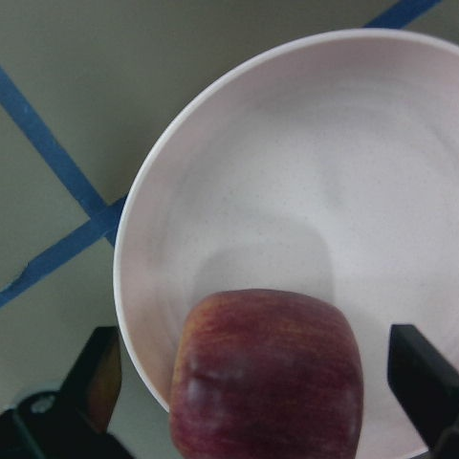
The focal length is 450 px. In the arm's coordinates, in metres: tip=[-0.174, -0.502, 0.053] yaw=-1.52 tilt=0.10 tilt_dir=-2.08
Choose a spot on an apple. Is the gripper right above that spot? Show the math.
Apple: at (267, 384)
Spot straight below the gripper: (253, 336)
Error right in the picture: about 0.003 m
Error up in the picture: about -0.009 m
Picture right, in the arm's axes = (cos(yaw), sin(yaw)) = (cos(-1.52), sin(-1.52)) = (0.051, -0.999)
Picture up, in the arm's axes = (-sin(yaw), cos(yaw)) = (0.999, 0.051)
Move = error right * picture right + error up * picture up = 0.003 * (0.051, -0.999) + (-0.009) * (0.999, 0.051) = (-0.009, -0.003) m
Target = tip + move = (-0.174, -0.502) + (-0.009, -0.003) = (-0.183, -0.505) m
Length of the move = sqrt((-0.009)^2 + (-0.003)^2) = 0.009 m
Lined up (within 0.02 m)? 0.009 < 0.02, so yes
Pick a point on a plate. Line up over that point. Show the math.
Plate: at (341, 172)
Spot straight below the gripper: (253, 336)
Error right in the picture: about 0.047 m
Error up in the picture: about 0.050 m
Picture right, in the arm's axes = (cos(yaw), sin(yaw)) = (cos(-1.52), sin(-1.52)) = (0.051, -0.999)
Picture up, in the arm's axes = (-sin(yaw), cos(yaw)) = (0.999, 0.051)
Move = error right * picture right + error up * picture up = 0.047 * (0.051, -0.999) + 0.050 * (0.999, 0.051) = (0.052, -0.044) m
Target = tip + move = (-0.174, -0.502) + (0.052, -0.044) = (-0.122, -0.546) m
Length of the move = sqrt(0.052^2 + (-0.044)^2) = 0.068 m
Lined up before moving (within 0.02 m)? 0.068 >= 0.02, so no
